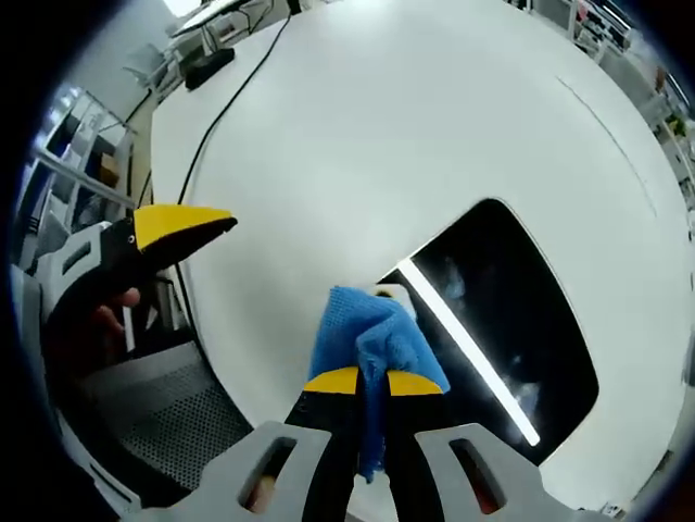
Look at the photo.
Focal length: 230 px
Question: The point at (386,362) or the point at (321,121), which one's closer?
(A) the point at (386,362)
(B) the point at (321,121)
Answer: (A) the point at (386,362)

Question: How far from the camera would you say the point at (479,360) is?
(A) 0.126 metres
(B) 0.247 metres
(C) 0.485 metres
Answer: (A) 0.126 metres

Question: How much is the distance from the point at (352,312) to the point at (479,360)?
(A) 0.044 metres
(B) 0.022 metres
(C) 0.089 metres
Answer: (C) 0.089 metres

